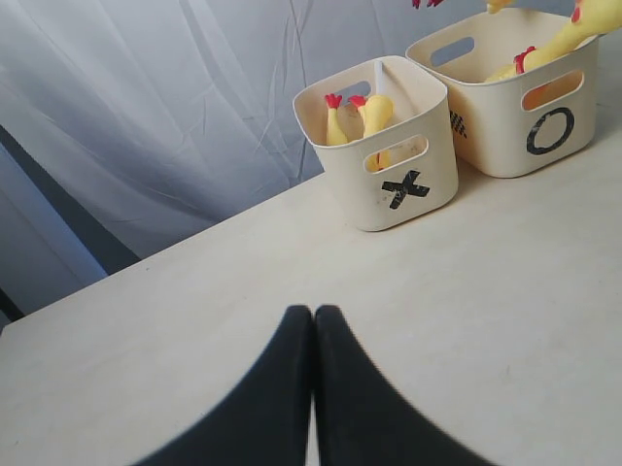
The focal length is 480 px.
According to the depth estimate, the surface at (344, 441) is 64 mm from the camera.
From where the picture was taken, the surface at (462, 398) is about 419 mm away.
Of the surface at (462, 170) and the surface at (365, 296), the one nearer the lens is the surface at (365, 296).
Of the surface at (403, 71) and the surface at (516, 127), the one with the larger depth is the surface at (403, 71).
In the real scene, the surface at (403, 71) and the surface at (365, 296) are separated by 348 mm, point to point.
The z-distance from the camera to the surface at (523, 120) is 583 mm.
